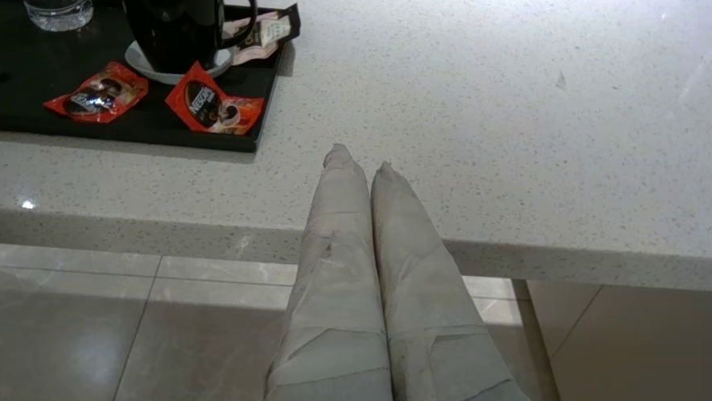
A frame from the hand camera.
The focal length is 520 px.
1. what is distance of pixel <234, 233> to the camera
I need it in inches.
13.3 in
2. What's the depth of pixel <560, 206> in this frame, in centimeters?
38.7 cm
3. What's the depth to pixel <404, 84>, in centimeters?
47.3 cm
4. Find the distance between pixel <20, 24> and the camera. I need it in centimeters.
46.9 cm
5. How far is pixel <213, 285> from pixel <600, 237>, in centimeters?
106.9 cm
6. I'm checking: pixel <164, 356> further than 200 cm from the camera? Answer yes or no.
no
